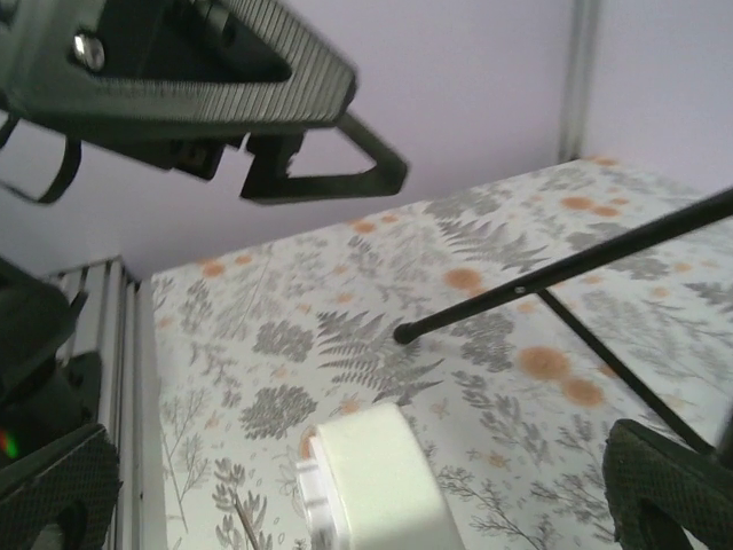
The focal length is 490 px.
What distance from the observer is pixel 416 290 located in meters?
0.53

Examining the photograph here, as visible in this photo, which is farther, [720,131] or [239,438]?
[720,131]

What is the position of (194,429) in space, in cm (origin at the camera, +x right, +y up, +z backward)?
(-14.1, -12.6, -39.6)

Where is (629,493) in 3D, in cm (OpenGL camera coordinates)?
(4.6, -3.8, -8.7)

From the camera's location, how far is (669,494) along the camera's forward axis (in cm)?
7.6

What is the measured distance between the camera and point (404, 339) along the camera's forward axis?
1.473 ft

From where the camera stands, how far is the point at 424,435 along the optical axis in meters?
0.37

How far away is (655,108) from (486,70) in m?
0.24

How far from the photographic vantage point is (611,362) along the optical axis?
0.32 meters

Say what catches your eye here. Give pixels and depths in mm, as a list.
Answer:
- metronome [381, 481]: 120 mm

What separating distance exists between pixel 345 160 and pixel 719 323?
0.48m

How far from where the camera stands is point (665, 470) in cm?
7.6

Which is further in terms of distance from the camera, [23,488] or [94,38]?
[94,38]

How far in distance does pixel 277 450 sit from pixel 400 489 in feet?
0.91

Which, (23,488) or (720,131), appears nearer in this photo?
(23,488)

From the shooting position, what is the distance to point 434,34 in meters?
0.67

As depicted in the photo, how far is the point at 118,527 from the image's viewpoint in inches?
13.10

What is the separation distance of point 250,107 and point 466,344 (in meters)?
0.37
